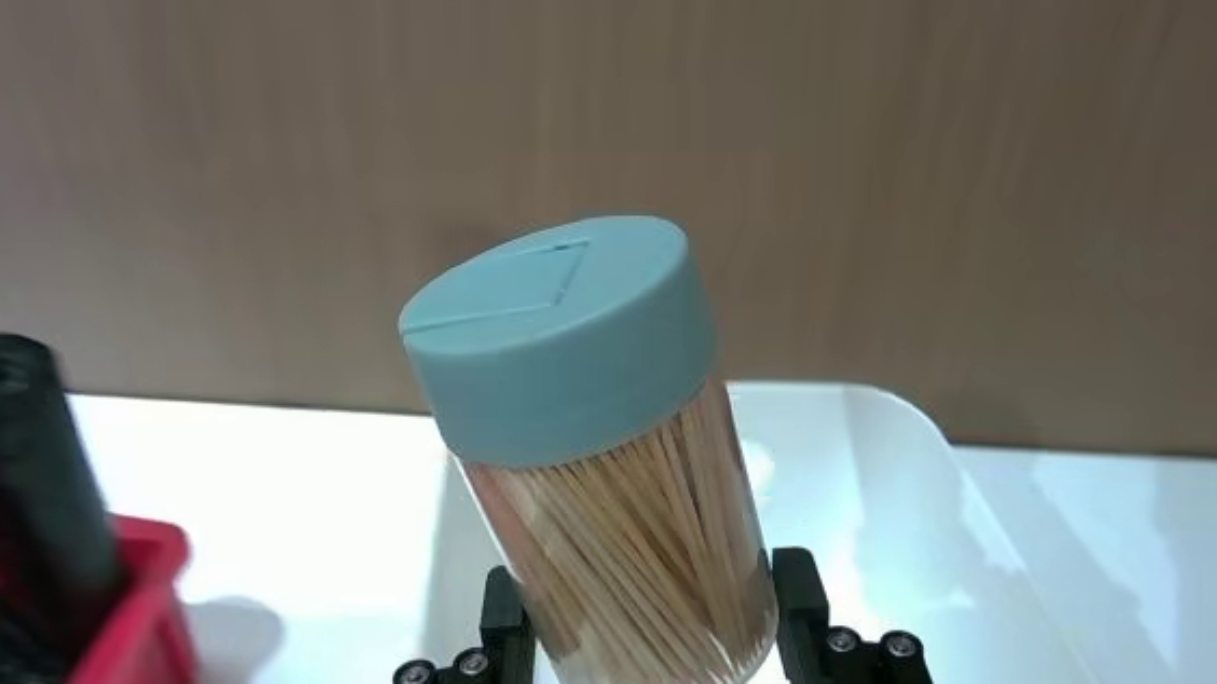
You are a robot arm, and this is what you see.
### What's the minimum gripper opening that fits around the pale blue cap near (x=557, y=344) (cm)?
4.2 centimetres

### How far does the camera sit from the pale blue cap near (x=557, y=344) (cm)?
11.0 centimetres

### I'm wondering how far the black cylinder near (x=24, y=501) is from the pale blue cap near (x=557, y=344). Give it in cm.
24.6 centimetres

